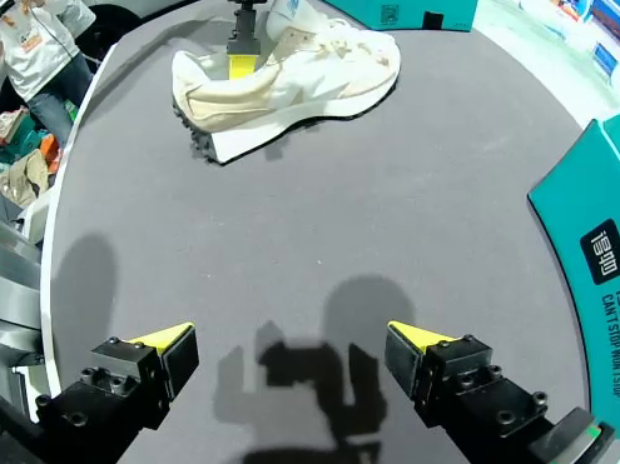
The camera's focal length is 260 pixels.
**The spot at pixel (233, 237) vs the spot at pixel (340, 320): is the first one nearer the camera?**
No

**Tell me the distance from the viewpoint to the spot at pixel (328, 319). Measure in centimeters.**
About 20.4 cm

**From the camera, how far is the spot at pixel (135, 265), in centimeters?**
About 23.1 cm

